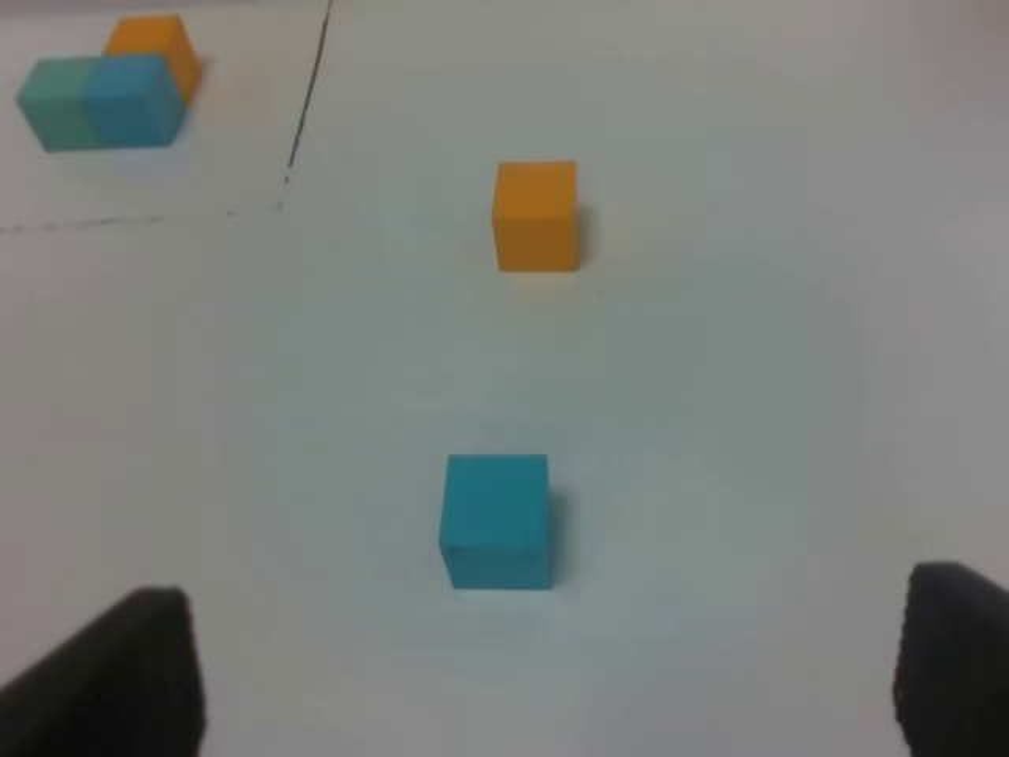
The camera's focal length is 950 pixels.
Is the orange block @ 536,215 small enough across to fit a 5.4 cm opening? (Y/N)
Y.
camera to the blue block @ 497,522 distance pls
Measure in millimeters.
362
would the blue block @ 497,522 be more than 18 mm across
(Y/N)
Y.
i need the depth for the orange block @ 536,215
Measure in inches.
18.6
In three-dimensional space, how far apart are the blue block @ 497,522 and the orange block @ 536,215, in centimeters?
17.8
